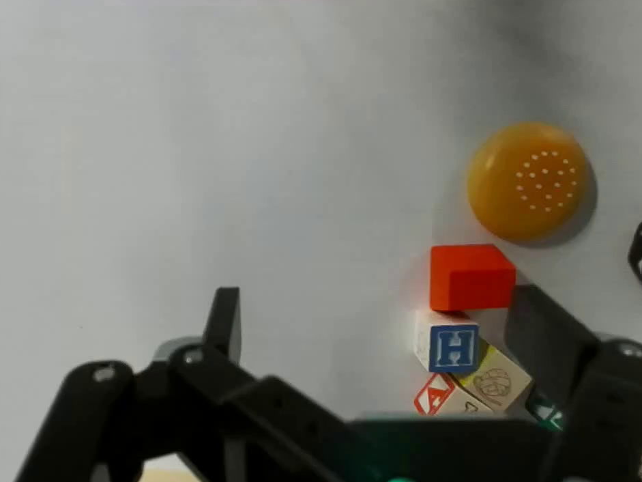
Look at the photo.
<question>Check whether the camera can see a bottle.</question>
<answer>no</answer>
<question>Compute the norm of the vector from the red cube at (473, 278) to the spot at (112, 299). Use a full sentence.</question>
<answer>Measured point to point, the red cube at (473, 278) and the spot at (112, 299) are 21.4 cm apart.</answer>
